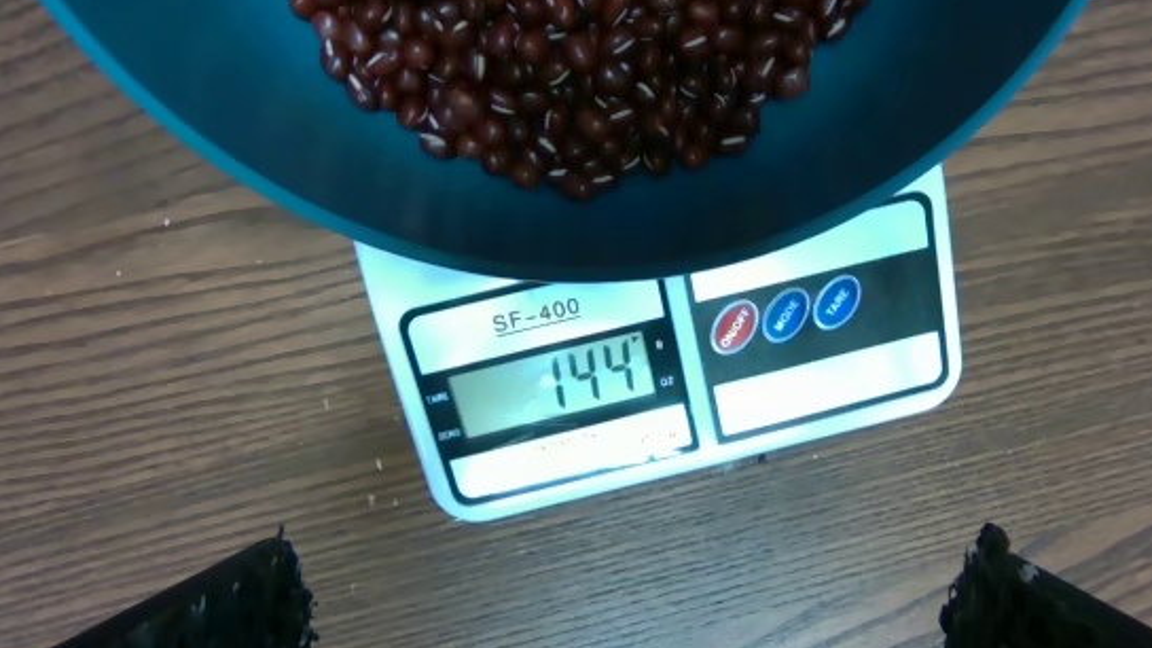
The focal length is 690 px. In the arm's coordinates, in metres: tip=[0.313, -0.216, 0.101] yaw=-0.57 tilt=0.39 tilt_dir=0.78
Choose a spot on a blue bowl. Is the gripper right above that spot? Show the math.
Blue bowl: pixel (183, 20)
Spot straight below the gripper: (610, 435)
Offset right in the image ≈ -0.071 m
Offset up in the image ≈ 0.084 m
Image right, in the arm's axes = (cos(yaw), sin(yaw)) = (cos(-0.57), sin(-0.57)) = (0.842, -0.540)
Image up, in the arm's axes = (-sin(yaw), cos(yaw)) = (0.540, 0.842)
Move = offset right × image right + offset up × image up = -0.071 × (0.842, -0.540) + 0.084 × (0.540, 0.842) = (-0.014, 0.109) m
Goal = tip + move = (0.313, -0.216) + (-0.014, 0.109) = (0.299, -0.107) m
Length of the move = √((-0.014)² + 0.109²) = 0.110 m
Lined up (within 0.02 m)? 0.110 ≥ 0.02, so no
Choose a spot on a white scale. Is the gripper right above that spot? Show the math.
White scale: pixel (587, 388)
Spot straight below the gripper: (610, 435)
Offset right in the image ≈ -0.006 m
Offset up in the image ≈ 0.014 m
Image right, in the arm's axes = (cos(yaw), sin(yaw)) = (cos(-0.57), sin(-0.57)) = (0.842, -0.540)
Image up, in the arm's axes = (-sin(yaw), cos(yaw)) = (0.540, 0.842)
Move = offset right × image right + offset up × image up = -0.006 × (0.842, -0.540) + 0.014 × (0.540, 0.842) = (0.003, 0.015) m
Goal = tip + move = (0.313, -0.216) + (0.003, 0.015) = (0.316, -0.201) m
Length of the move = √(0.003² + 0.015²) = 0.015 m
Lined up (within 0.02 m)? 0.015 < 0.02, so yes
